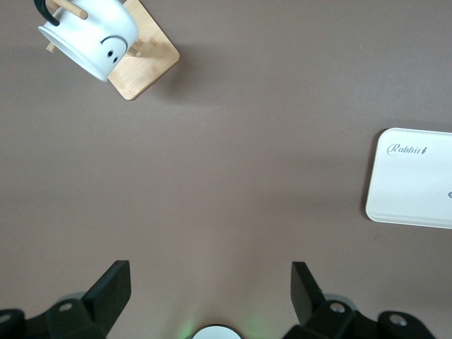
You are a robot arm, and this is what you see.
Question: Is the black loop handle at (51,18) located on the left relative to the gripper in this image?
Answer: Yes.

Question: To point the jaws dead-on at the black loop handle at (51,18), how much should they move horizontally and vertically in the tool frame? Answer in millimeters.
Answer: Go 191 mm to the left and 224 mm up.

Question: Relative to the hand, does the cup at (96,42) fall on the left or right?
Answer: Hmm, left.

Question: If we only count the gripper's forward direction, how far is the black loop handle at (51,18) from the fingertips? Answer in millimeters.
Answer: 165 mm in the pointing direction.

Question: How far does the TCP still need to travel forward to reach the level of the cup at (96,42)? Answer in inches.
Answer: 7.2 in or so.

